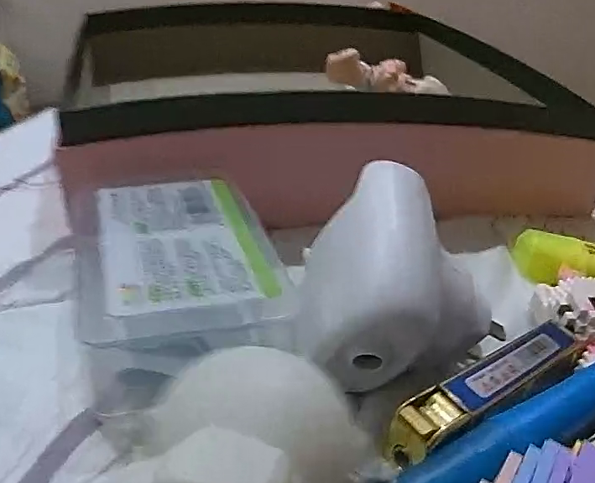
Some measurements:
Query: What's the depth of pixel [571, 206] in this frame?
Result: It's about 26.0 cm away.
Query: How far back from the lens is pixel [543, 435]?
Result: Around 11.3 cm.
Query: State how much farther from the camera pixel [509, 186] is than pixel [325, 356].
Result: By about 10.5 cm.
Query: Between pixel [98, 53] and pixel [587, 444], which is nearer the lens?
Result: Pixel [587, 444] is nearer the lens.
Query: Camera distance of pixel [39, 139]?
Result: It's 28.1 cm away.
